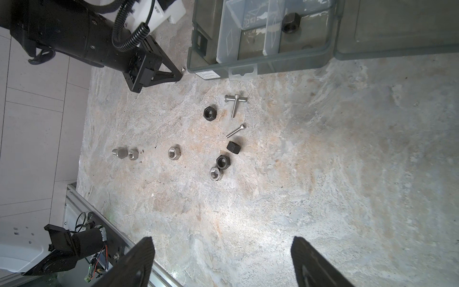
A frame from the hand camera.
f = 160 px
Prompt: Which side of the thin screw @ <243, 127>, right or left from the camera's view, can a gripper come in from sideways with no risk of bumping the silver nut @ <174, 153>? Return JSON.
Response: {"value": "right"}

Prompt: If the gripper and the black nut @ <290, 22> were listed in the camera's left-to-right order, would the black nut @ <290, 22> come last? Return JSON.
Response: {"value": "yes"}

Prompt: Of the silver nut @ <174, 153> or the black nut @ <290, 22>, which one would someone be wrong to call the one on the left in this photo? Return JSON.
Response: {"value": "the black nut"}

